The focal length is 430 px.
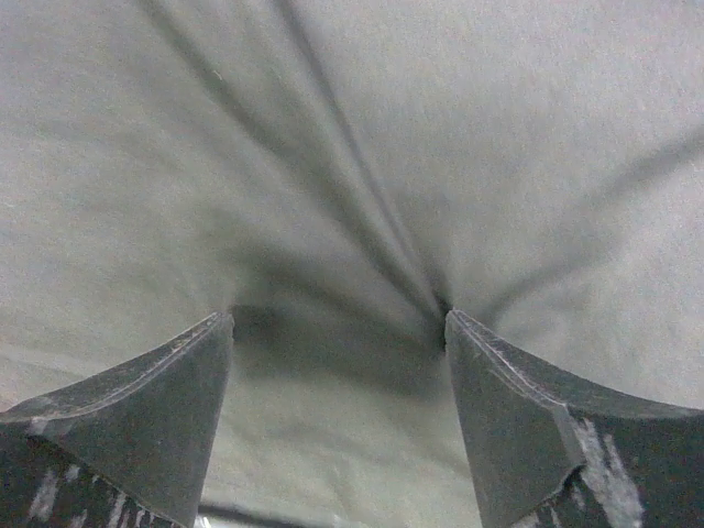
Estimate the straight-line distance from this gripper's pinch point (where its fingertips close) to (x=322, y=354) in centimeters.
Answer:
1.7

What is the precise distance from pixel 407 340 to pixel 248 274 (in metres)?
0.061

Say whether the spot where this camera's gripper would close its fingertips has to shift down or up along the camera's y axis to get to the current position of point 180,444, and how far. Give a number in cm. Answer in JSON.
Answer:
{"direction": "down", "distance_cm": 2.4}

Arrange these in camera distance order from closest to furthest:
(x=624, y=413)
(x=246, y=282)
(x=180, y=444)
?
(x=624, y=413), (x=180, y=444), (x=246, y=282)

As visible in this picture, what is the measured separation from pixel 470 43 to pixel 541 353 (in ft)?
0.347

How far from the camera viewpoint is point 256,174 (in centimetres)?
13.5

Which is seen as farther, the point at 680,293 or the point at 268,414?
the point at 268,414

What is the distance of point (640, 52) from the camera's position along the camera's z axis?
0.117 metres

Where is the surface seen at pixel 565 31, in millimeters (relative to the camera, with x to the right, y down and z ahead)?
(57, -64, 116)

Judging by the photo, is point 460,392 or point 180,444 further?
point 460,392

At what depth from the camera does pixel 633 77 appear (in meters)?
0.120

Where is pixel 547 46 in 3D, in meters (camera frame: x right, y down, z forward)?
(0.053, -0.060, 0.118)

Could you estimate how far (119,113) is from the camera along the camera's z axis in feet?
0.424

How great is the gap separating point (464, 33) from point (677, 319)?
119 mm

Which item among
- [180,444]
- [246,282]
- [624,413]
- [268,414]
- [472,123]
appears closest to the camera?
[624,413]

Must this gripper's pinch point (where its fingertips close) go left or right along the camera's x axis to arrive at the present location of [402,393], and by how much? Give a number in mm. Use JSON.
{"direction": "right", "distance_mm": 24}

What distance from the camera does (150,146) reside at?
13.3 centimetres

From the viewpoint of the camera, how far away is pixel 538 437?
75 mm

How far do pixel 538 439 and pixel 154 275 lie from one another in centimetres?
12.9

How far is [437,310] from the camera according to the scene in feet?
0.491

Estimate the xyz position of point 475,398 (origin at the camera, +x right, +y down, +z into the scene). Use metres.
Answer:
(0.032, 0.035, 0.113)

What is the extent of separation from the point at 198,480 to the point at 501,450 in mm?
80

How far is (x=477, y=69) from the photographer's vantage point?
0.121m

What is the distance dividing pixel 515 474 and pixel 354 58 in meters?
0.111

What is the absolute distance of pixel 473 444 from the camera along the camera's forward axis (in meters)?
0.117

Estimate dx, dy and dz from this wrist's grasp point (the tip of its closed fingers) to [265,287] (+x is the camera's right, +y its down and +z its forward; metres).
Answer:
(-0.025, -0.012, 0.000)

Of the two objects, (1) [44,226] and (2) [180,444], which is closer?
(2) [180,444]
